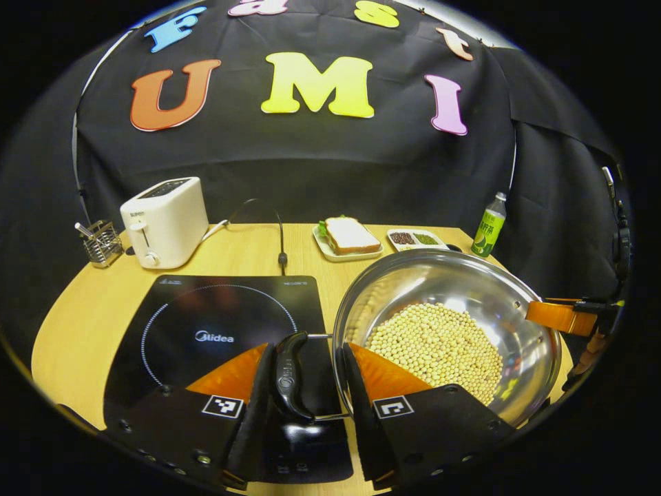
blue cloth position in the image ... No blue cloth in this image
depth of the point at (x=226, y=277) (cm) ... 31.5
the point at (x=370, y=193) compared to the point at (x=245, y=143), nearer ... point at (x=245, y=143)
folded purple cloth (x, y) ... Not visible
